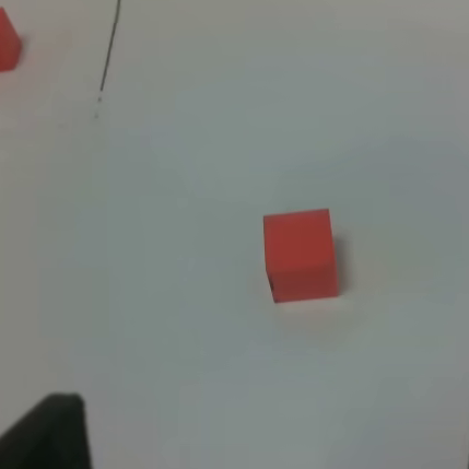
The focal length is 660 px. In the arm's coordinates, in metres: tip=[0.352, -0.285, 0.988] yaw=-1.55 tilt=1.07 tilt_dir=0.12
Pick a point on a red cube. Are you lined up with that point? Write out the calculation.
Red cube: pixel (300, 255)
Spot straight below the gripper: below the picture
Error right in the picture: about 0.000 m
Error up in the picture: about 0.172 m
Picture right, in the arm's axes = (cos(yaw), sin(yaw)) = (cos(-1.55), sin(-1.55)) = (0.021, -1.000)
Picture up, in the arm's axes = (-sin(yaw), cos(yaw)) = (1.000, 0.021)
Move = error right * picture right + error up * picture up = 0.000 * (0.021, -1.000) + 0.172 * (1.000, 0.021) = (0.172, 0.004) m
Target = tip + move = (0.352, -0.285) + (0.172, 0.004) = (0.524, -0.281) m
Distance to move = sqrt(0.172^2 + 0.004^2) = 0.172 m
Lined up (within 0.02 m)? 0.172 >= 0.02, so no
